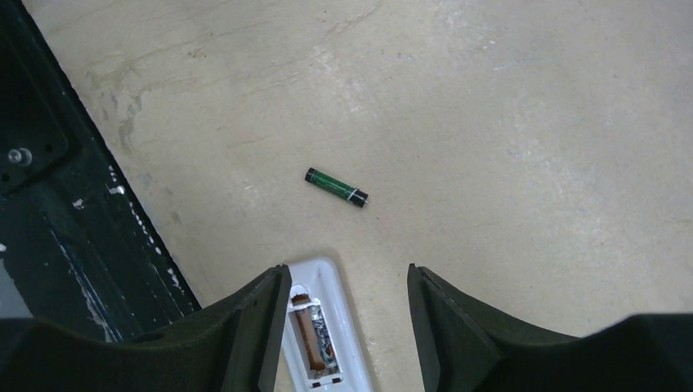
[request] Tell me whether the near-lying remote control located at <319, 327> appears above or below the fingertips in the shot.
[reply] Below
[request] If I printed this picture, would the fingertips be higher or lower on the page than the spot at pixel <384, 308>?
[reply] Higher
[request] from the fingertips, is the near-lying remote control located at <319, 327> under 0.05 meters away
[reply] No
